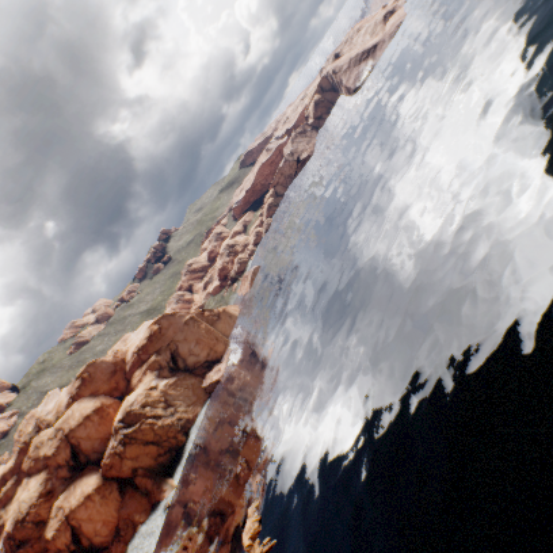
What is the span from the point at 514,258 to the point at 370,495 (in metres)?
24.6

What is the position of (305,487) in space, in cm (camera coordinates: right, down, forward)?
(351, 2277, 5150)

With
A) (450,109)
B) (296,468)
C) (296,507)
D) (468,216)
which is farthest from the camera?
(450,109)

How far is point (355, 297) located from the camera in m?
62.8

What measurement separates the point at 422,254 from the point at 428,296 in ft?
23.4

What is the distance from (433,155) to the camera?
62092 mm

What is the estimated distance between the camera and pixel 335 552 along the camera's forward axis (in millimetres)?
42073

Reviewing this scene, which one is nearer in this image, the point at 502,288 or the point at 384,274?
the point at 502,288

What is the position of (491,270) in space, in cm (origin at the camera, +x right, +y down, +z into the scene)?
(2016, -70, 3960)

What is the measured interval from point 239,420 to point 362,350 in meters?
35.9

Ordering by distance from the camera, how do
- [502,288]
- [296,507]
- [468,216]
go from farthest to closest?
[296,507], [468,216], [502,288]

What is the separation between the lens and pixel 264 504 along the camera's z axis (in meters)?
58.1

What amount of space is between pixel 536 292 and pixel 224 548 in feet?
170

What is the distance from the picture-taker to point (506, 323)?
3524 cm

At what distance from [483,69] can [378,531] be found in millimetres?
61057

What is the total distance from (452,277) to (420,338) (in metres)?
7.09

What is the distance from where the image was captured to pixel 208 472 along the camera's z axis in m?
82.8

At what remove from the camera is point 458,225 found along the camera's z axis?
156 feet

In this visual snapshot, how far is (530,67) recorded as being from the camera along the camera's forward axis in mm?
49236

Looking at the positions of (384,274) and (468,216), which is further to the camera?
(384,274)

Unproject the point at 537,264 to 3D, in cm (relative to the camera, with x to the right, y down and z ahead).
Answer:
(2173, -105, 3490)

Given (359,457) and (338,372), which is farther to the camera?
(338,372)

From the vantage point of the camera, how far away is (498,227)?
41.5 metres
